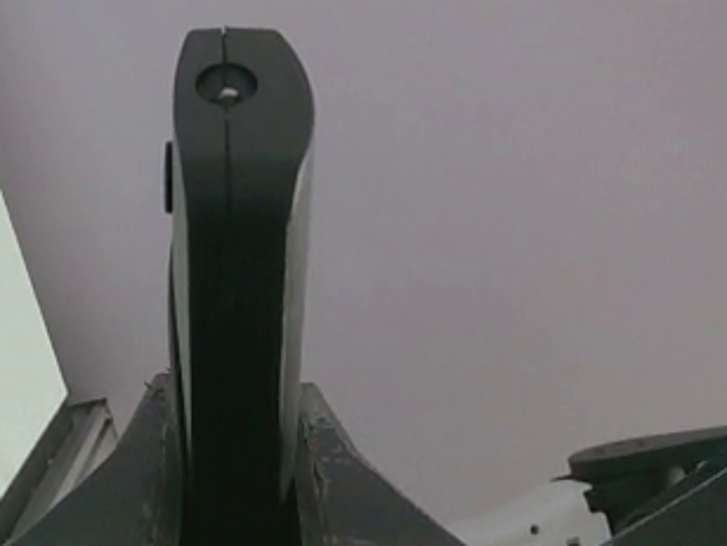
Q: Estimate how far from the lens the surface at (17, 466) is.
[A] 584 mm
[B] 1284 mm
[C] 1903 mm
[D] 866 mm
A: A
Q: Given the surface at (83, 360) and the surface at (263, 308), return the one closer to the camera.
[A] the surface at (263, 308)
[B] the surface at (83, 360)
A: A
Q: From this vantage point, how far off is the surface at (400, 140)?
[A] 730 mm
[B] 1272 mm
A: A
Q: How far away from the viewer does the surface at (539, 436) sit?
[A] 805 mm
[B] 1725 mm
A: A
